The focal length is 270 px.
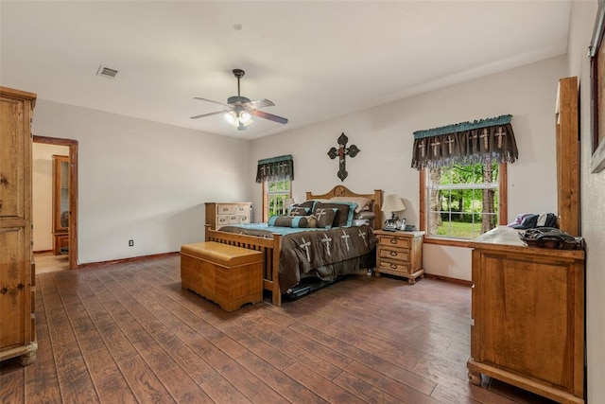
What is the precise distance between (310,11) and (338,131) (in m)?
2.87

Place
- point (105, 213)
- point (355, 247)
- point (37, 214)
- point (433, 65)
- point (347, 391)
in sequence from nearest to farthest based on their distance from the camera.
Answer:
point (347, 391)
point (433, 65)
point (355, 247)
point (105, 213)
point (37, 214)

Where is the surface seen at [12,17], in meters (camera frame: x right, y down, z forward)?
(-2.42, -1.54, 2.28)

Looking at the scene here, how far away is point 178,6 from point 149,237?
427cm

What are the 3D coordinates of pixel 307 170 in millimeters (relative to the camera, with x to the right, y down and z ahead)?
(106, -636, 5578)

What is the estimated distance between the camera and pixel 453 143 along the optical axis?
3.63 m

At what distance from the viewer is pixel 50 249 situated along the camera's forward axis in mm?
5859

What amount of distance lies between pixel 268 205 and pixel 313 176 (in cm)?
160

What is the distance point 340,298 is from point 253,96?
3.02 metres

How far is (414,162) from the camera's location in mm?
3967

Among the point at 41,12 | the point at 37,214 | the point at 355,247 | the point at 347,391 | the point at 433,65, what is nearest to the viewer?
the point at 347,391

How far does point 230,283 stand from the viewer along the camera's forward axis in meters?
2.64

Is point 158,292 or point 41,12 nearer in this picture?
point 41,12

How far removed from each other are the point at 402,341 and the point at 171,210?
492 cm

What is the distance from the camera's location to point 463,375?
173 centimetres

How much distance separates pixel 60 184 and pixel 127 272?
126 inches

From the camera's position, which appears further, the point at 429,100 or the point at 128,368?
the point at 429,100

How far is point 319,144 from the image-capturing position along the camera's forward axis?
5.38m

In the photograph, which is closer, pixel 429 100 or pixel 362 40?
pixel 362 40

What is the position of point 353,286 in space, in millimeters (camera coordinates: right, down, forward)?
(653, 1086, 3529)

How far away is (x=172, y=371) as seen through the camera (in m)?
1.77

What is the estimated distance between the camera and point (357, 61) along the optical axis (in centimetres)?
304

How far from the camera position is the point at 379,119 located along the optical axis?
175 inches
